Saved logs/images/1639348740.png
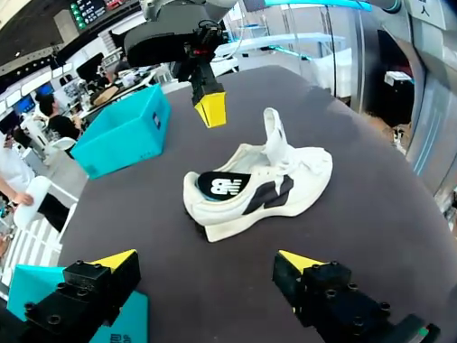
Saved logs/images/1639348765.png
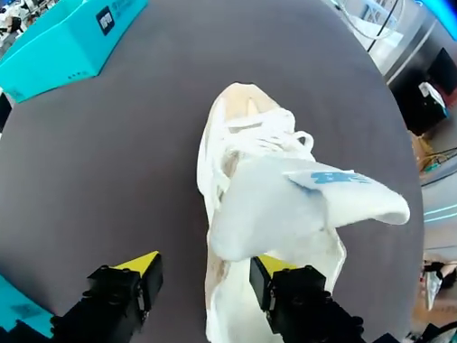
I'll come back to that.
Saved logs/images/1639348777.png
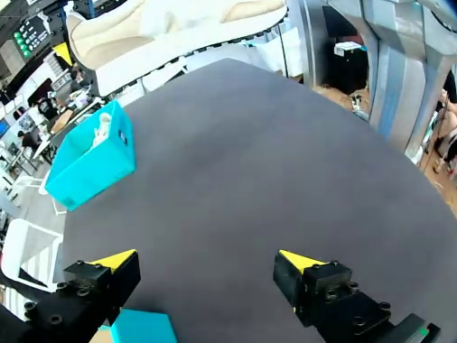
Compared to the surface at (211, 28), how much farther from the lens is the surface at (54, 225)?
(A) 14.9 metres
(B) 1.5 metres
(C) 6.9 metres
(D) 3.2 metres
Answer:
(B) 1.5 metres
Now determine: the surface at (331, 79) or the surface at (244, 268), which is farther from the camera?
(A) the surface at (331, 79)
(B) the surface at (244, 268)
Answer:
(A) the surface at (331, 79)
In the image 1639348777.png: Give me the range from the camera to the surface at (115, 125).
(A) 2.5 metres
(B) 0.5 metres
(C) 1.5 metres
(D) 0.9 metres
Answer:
(B) 0.5 metres
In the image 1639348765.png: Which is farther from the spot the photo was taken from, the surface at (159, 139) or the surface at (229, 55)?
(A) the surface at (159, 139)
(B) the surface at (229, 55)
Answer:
(B) the surface at (229, 55)
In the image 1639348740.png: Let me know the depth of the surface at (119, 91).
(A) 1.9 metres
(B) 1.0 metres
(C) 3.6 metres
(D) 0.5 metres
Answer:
(A) 1.9 metres
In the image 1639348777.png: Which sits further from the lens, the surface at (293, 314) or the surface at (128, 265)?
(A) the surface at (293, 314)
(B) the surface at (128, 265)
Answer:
(A) the surface at (293, 314)
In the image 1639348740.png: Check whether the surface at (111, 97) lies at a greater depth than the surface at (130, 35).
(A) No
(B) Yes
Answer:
(B) Yes
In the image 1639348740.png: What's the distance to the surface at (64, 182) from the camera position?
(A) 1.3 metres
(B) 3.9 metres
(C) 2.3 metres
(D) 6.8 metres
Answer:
(C) 2.3 metres
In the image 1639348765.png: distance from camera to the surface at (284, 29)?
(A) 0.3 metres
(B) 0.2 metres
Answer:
(A) 0.3 metres
